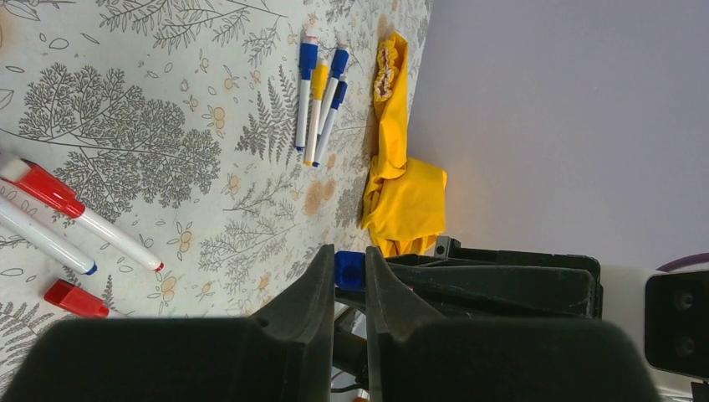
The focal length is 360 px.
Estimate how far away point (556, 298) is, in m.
0.165
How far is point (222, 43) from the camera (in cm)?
25.6
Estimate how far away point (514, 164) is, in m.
0.743
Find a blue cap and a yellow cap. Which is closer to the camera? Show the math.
Blue cap: pixel (348, 259), depth ≈ 14.0 cm
Yellow cap: pixel (321, 70), depth ≈ 37.0 cm
Compare the depths: 14.0 < 37.0
Closer to the camera: blue cap
